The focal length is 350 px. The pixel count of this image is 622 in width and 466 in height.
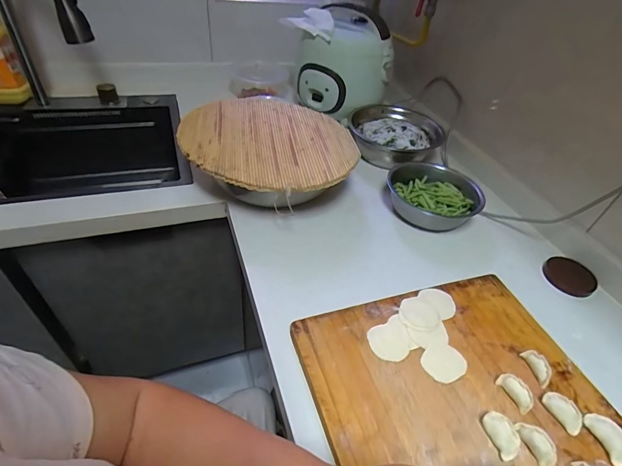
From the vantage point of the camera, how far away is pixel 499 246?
658 mm

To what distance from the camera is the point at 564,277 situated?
2.044ft

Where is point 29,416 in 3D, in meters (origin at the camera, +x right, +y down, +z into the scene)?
(-0.179, 0.117, 0.223)

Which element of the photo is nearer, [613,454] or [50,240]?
[613,454]

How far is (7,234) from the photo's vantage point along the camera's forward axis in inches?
23.01

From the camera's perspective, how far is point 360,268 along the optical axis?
65.7cm

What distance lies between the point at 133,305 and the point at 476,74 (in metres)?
1.129

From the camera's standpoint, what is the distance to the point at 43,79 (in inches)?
33.24

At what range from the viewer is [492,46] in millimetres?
978

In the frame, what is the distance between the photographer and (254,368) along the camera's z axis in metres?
1.257

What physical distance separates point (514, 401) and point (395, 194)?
39.6cm

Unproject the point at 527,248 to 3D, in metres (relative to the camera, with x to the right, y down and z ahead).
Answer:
(0.404, 0.030, 0.655)

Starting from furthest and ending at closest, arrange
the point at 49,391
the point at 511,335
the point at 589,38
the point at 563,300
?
the point at 589,38
the point at 563,300
the point at 511,335
the point at 49,391

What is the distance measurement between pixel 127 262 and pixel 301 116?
48.1cm

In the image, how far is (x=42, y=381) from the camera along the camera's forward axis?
0.806 feet

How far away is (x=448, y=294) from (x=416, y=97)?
25.54 inches

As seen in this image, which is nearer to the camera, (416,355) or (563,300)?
(416,355)

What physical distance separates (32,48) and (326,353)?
92.9 cm

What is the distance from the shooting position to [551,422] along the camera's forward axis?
41.7cm

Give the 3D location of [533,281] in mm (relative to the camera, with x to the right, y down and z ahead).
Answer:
(397, 87, 625)

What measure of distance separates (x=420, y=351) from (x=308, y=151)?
1.286 ft

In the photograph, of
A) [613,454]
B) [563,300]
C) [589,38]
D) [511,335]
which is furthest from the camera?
[589,38]

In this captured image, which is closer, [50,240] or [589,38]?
[50,240]
